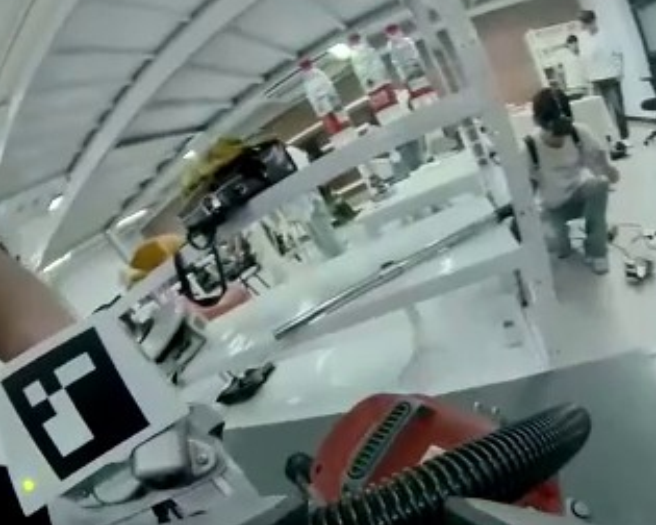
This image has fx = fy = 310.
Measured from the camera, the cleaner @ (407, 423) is 296 mm away.
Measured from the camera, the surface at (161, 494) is 128 mm away.
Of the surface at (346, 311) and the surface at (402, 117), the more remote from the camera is the surface at (346, 311).
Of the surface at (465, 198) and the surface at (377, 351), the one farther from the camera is the surface at (377, 351).
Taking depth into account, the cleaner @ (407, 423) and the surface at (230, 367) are 970 mm apart.
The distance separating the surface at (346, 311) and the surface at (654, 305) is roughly 1388 mm.
